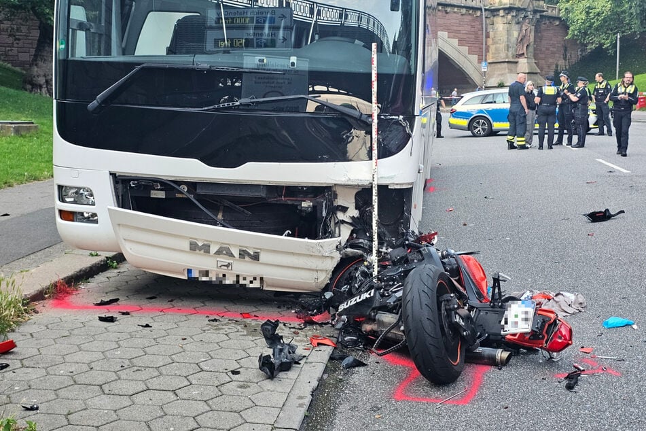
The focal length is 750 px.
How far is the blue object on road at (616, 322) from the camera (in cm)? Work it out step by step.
Endpoints: (602, 324), (633, 321)
True span ≈ 22.8 cm
Span in the image = √((633 - 602)² + (324 - 321)²) = 31 px
Distance from the camera = focal length · true span / span in the image = 750 · 22.8 / 31 = 551.6 cm
